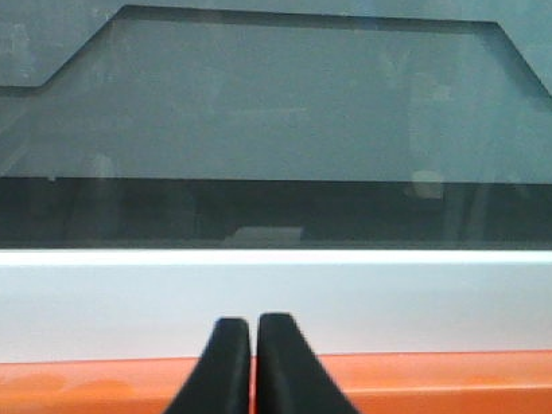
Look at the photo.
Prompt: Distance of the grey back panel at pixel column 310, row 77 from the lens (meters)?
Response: It's roughly 1.013 meters from the lens.

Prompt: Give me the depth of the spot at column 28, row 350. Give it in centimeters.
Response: Estimated at 21.2 centimeters.

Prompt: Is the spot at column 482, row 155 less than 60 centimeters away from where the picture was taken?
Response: No.

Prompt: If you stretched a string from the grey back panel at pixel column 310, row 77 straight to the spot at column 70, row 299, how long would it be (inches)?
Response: About 33.3 inches.

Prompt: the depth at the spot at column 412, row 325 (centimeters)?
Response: It's about 23.1 centimeters away.

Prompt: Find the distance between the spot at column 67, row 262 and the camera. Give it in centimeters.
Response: Looks like 20.5 centimeters.

